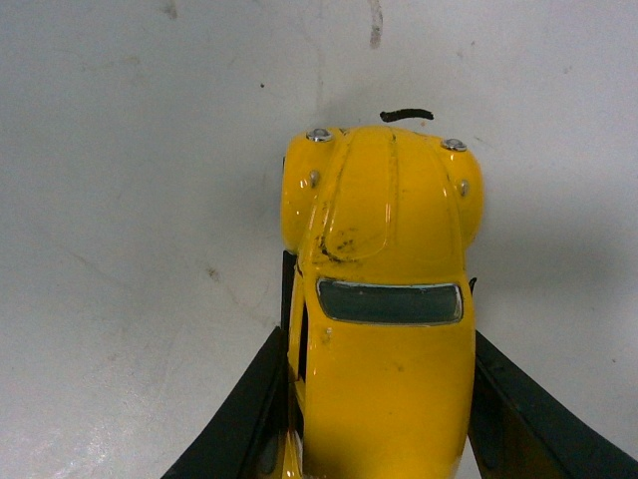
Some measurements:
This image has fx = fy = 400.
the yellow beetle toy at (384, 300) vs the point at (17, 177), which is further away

point at (17, 177)

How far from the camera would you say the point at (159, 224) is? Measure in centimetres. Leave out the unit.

10.7

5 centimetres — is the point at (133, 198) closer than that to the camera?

no

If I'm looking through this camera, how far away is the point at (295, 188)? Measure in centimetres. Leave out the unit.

8.4

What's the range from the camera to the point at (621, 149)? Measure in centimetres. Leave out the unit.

12.5

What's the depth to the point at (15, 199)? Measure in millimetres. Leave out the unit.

102

